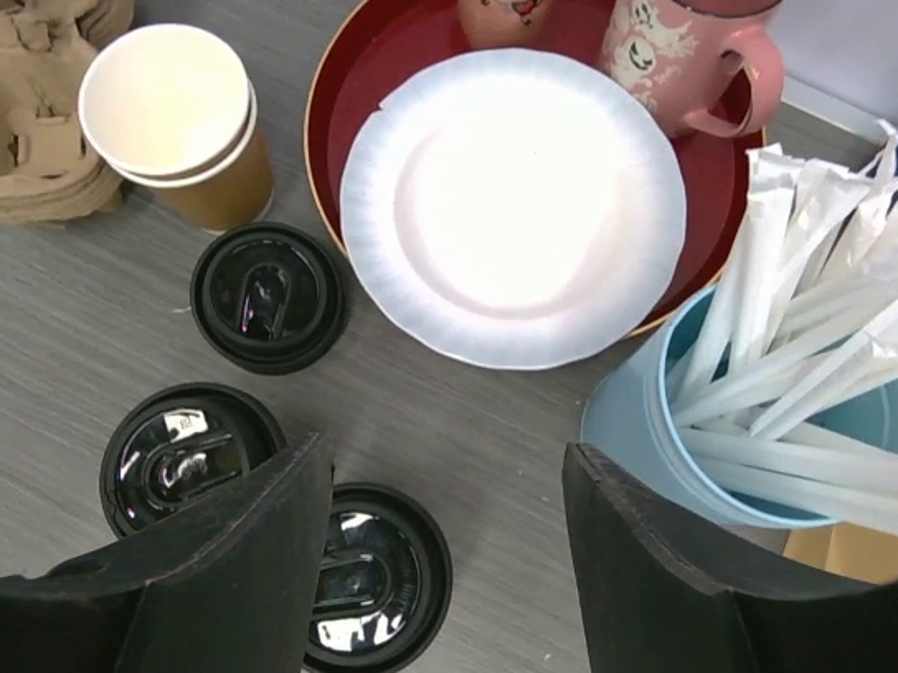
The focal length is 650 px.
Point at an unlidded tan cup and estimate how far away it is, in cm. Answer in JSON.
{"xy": [169, 108], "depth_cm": 33.2}
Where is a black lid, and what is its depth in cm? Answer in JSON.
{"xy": [268, 304], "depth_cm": 37.7}
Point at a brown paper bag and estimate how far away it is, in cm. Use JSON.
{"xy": [847, 551], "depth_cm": 33.1}
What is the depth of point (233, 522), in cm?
9.3
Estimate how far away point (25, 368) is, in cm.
40.8
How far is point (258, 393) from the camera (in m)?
0.407
